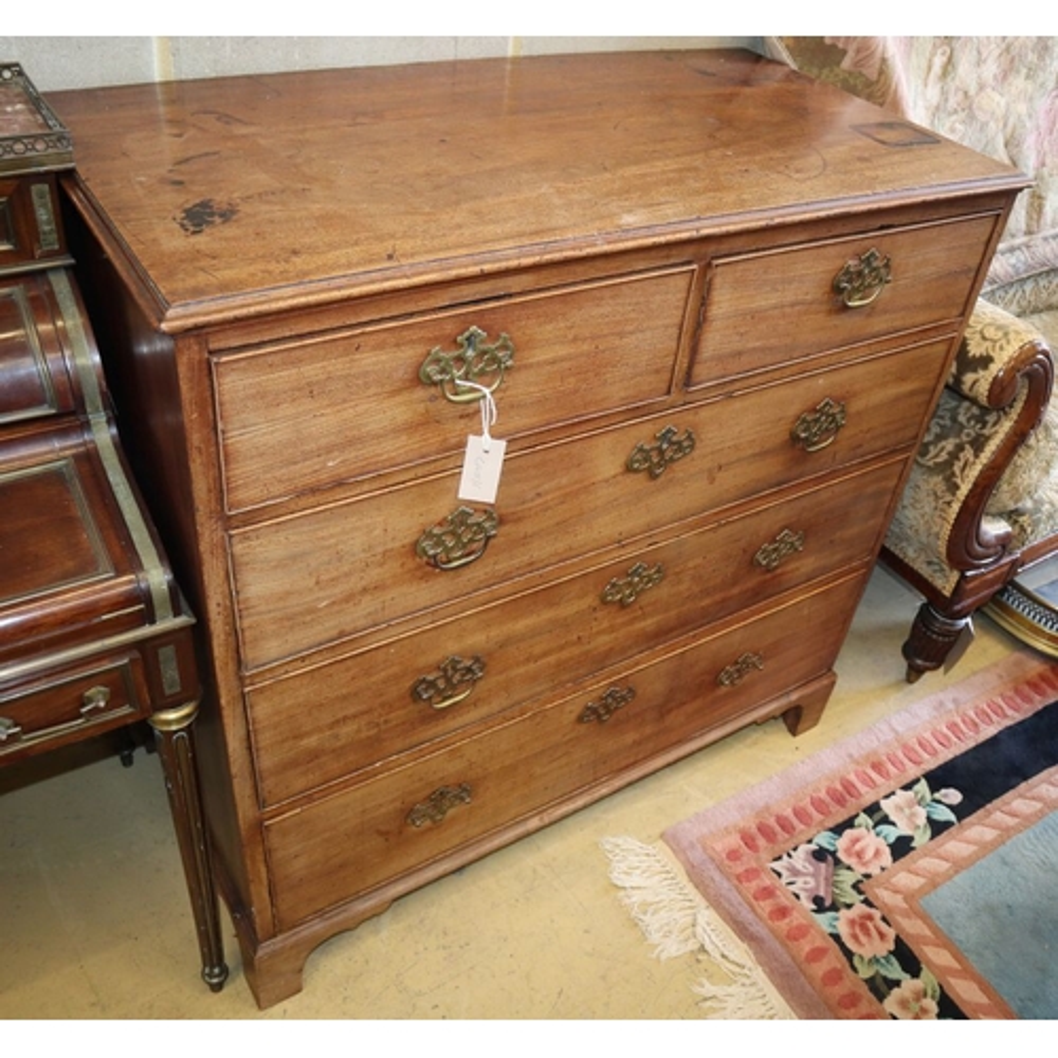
How far should the jaws open to grab the white paper tag? -> I'd say 0.04m.
How far does the long drawer near (561,502) lie from the point of view of this shot? -> The depth is 1.93m.
What size is the white paper tag along its longest edge? -> Looks like 0.07m.
